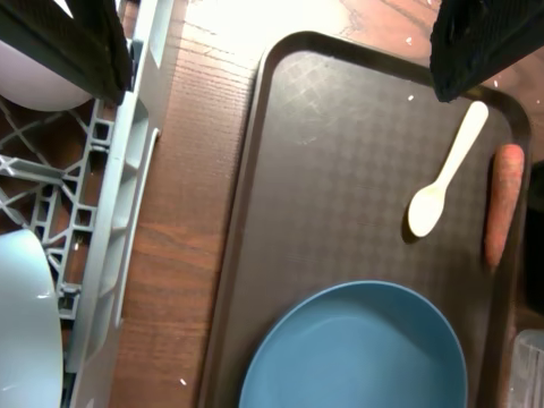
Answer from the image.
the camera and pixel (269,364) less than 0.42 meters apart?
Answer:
yes
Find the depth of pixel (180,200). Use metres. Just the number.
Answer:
0.314
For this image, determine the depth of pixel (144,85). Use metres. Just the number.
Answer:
0.227
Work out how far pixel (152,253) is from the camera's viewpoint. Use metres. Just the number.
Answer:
0.309
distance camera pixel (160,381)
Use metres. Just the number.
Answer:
0.308
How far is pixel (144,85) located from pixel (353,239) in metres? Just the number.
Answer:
0.221
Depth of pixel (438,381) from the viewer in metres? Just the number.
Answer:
0.328
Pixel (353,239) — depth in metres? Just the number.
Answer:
0.345
